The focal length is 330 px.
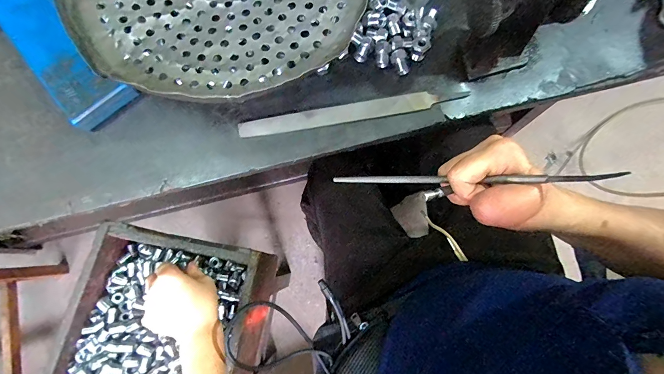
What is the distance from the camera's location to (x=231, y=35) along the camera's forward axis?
414 mm

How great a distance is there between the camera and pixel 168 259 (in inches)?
19.19

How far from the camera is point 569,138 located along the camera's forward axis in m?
1.075

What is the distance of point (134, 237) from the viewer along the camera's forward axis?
470 millimetres

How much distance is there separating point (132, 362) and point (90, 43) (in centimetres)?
41.3

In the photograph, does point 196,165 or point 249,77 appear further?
point 196,165

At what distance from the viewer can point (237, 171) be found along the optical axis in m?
0.429

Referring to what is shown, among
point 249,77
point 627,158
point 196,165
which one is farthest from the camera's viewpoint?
point 627,158

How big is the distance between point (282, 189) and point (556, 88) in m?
0.719

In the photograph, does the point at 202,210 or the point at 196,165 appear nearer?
the point at 196,165

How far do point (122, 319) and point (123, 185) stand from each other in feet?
0.628

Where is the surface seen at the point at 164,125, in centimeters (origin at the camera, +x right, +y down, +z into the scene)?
(-22.1, -8.1, 43.8)

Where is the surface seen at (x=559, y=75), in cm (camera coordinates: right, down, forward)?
(30.8, -15.0, 44.9)

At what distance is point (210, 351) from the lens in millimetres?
370

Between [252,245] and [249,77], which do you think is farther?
[252,245]

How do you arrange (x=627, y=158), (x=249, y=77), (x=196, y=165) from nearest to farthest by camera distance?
(x=249, y=77) < (x=196, y=165) < (x=627, y=158)

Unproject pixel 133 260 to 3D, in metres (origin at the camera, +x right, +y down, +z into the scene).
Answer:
(-0.302, 0.111, 0.506)

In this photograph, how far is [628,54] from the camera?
45.3 cm

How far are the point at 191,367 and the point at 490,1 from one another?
1.629ft

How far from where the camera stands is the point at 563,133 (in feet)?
3.535

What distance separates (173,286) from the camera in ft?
1.297

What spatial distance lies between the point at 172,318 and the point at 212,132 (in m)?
0.233

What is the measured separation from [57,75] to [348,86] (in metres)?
0.378
